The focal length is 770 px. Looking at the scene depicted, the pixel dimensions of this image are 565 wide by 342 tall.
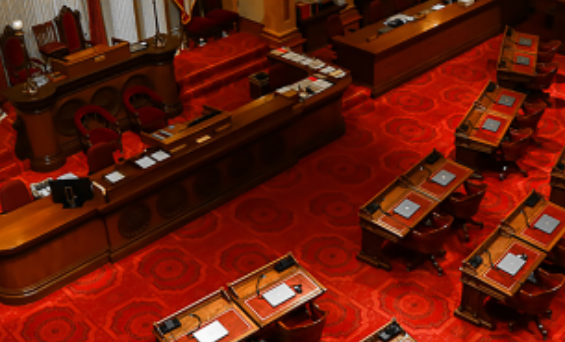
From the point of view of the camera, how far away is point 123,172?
8.90 meters

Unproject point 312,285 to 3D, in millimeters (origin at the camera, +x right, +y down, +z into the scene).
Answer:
(289, 1104, 7487)

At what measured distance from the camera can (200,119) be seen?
31.9 feet

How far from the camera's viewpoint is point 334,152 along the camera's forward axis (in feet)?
35.6

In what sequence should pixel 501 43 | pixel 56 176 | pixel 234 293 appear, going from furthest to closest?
pixel 501 43 > pixel 56 176 > pixel 234 293

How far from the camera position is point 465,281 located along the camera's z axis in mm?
7659

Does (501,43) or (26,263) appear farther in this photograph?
(501,43)

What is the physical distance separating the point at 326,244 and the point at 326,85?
8.54 ft

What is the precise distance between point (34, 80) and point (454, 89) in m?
6.42

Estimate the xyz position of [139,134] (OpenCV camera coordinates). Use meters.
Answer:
(-1.95, -0.51, 10.62)

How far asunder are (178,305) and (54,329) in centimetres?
128

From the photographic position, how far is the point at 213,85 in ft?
40.1

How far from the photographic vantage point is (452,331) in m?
7.81

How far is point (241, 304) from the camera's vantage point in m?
7.27

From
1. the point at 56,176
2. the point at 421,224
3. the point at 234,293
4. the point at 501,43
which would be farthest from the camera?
the point at 501,43

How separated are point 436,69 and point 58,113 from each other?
6.25 meters

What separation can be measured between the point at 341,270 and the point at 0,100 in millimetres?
6055

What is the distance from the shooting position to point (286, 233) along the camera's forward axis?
9.31 m

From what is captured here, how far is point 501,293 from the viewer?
7407mm

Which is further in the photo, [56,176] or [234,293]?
[56,176]

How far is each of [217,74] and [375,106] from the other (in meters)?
2.59

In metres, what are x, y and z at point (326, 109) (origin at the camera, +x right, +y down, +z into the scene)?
(0.63, -0.86, 10.81)
